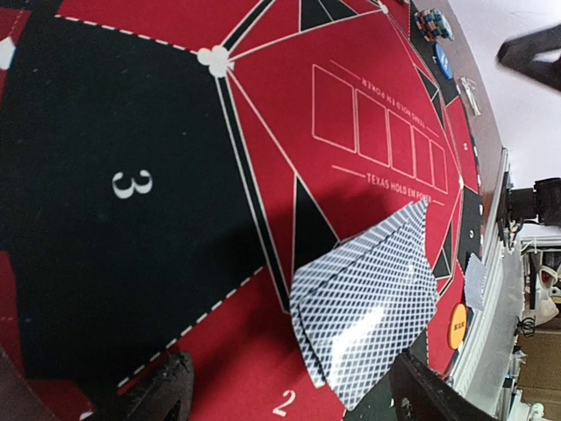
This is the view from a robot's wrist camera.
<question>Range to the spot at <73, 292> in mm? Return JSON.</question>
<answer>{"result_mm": 74}</answer>
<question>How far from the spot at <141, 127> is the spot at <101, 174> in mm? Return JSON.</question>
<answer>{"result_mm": 22}</answer>
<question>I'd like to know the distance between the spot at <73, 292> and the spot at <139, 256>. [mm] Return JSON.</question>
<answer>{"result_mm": 26}</answer>
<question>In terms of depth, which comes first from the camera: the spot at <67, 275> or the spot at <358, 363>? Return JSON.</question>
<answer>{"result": "spot at <67, 275>"}</answer>
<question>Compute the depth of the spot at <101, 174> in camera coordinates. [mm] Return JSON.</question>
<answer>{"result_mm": 82}</answer>
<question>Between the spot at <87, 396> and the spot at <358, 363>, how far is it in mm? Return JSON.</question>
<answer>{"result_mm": 109}</answer>
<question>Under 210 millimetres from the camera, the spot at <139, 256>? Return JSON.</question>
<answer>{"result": true}</answer>
